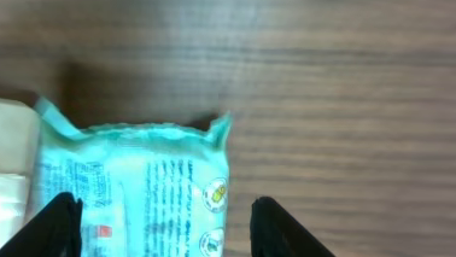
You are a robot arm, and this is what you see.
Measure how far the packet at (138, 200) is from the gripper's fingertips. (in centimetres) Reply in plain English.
Measured at the fingertips, my distance to the packet at (138, 200) is 5.8 cm.
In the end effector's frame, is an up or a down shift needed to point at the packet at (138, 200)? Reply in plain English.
To aim directly at the packet at (138, 200), the end effector must shift, in its own frame, down.
